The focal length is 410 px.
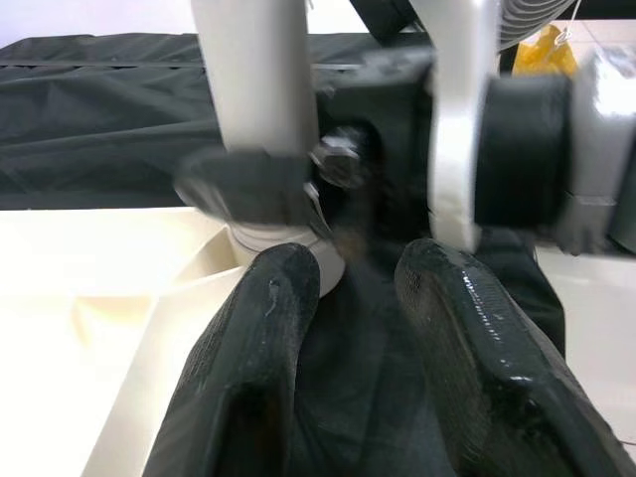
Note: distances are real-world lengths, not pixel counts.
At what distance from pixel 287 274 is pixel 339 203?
0.140 feet

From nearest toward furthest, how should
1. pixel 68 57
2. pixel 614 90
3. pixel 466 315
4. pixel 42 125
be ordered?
pixel 466 315, pixel 614 90, pixel 42 125, pixel 68 57

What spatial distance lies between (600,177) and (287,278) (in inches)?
3.04

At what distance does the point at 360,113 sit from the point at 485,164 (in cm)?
3.6

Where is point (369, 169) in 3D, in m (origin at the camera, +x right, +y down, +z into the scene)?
(0.013, -0.019, 0.110)

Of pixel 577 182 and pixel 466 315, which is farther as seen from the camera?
pixel 577 182

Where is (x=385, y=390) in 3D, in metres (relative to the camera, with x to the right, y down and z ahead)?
(0.026, 0.062, 0.165)

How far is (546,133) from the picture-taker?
0.097 meters

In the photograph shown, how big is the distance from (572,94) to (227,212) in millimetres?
102

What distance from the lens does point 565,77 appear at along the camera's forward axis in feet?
0.331

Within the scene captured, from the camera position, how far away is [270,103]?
0.146m

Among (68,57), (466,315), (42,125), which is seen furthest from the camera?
(68,57)

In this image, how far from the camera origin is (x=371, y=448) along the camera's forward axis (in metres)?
0.150

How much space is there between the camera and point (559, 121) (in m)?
0.097

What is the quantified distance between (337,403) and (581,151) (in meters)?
0.124

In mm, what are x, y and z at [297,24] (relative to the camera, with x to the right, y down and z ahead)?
(-9, -73, 137)

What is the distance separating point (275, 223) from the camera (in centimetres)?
12.7

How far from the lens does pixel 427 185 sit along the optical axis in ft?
0.356

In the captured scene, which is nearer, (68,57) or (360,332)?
(360,332)

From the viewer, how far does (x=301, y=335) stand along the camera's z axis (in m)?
0.081

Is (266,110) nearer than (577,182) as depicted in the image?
No

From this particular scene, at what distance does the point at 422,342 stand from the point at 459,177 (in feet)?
0.137

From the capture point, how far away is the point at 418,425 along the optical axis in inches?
6.10
